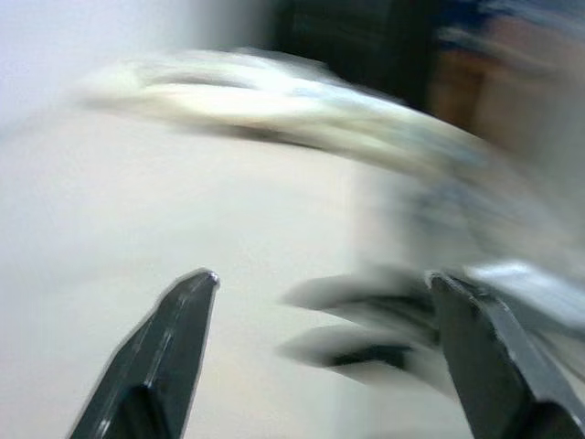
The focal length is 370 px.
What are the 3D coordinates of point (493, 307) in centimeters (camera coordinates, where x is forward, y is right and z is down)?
(8.5, 4.5, 2.0)

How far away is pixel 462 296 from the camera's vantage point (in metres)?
0.093

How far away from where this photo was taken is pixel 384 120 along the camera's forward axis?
0.976 m

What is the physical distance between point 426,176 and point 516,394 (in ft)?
3.068

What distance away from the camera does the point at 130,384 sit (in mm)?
68

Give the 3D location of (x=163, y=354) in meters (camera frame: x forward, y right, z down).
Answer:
(0.074, -0.026, 0.027)

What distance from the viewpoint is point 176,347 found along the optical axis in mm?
78

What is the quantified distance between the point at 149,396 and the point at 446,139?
3.312 ft

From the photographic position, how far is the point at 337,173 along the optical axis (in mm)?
916

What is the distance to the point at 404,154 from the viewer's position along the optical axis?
97.1 centimetres

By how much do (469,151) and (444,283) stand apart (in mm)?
980

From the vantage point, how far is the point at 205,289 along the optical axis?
0.327 ft

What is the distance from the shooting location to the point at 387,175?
940mm

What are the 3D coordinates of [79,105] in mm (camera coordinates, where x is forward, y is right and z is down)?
(979, -572, -299)

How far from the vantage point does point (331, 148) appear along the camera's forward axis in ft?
3.287
